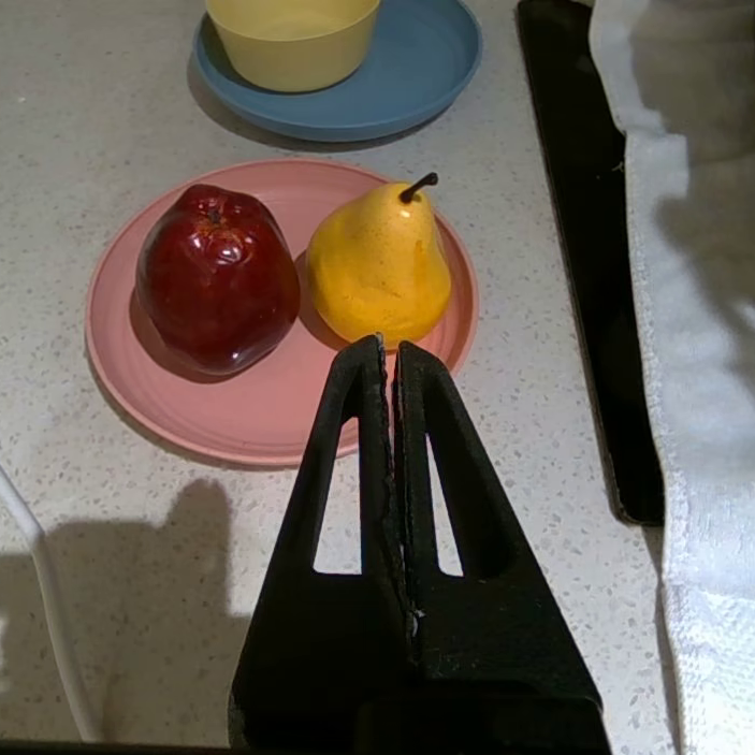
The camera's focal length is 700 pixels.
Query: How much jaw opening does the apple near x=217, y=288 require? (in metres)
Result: 0.071 m
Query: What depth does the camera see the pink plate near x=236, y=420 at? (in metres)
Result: 0.350 m
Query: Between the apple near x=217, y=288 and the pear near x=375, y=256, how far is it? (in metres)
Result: 0.073 m
